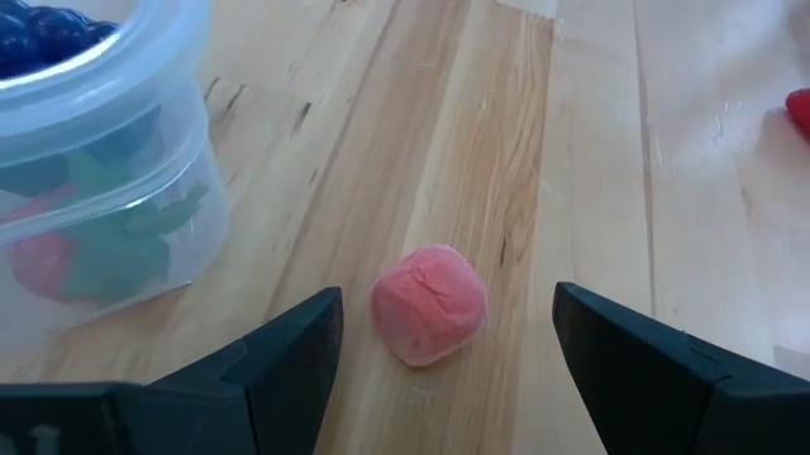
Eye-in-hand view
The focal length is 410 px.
[request] To shift a zoomed-in viewing window from the matte pink round toy fruit at pixel x=428, y=295 over to the tupperware, would the window move left or right?
[reply] left
[request] Which side of the matte pink round toy fruit at pixel x=428, y=295, left or right as the camera sees it, would you poke so that it slides closer to the tupperware?
[reply] right
[request] If a point cloud filter discards everything nearer than a cutoff distance, which of the matte pink round toy fruit at pixel x=428, y=295 or the tupperware could survive while the other is cut?
[reply] the matte pink round toy fruit
[request] If a radar at the camera scanned the scene, which of the matte pink round toy fruit at pixel x=428, y=295 or the tupperware would give the shorter echo delay?
[reply] the tupperware
